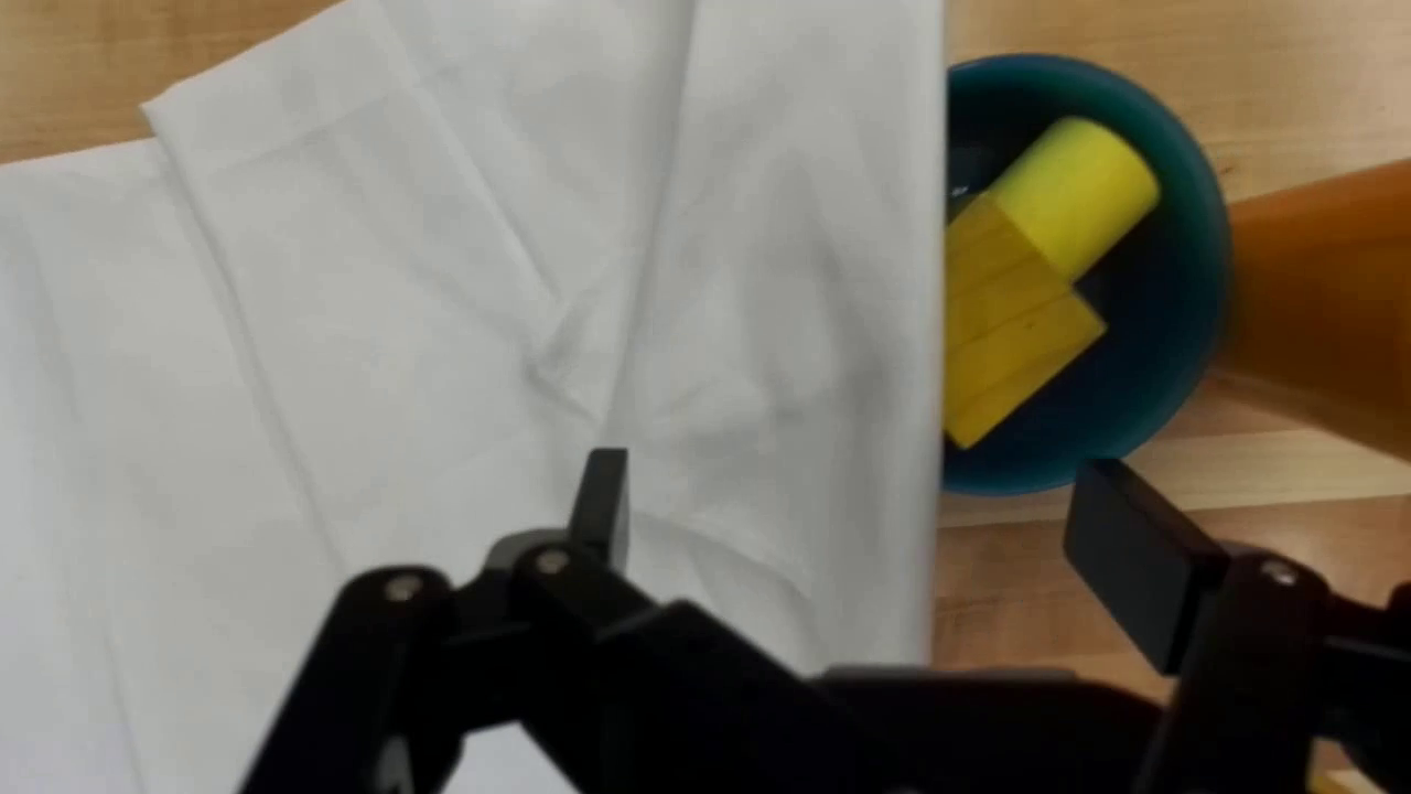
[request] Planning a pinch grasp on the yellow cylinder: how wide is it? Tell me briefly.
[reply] Somewhere near 38 millimetres.
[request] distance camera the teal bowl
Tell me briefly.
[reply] It's about 239 millimetres away.
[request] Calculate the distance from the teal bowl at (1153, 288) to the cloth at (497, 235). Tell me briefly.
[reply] They're about 209 millimetres apart.
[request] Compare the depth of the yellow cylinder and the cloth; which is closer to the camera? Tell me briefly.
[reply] The yellow cylinder is nearer the lens.
